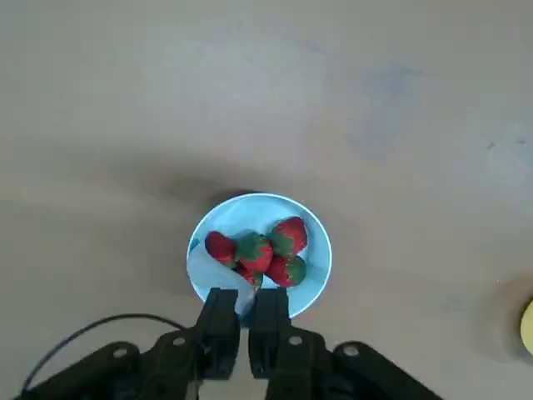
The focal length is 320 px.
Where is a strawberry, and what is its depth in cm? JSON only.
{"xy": [287, 237], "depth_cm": 27.4}
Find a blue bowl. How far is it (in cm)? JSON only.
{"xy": [254, 212], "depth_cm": 29.2}
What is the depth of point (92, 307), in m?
0.306
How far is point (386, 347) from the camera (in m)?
0.366
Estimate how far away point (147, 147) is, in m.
0.277
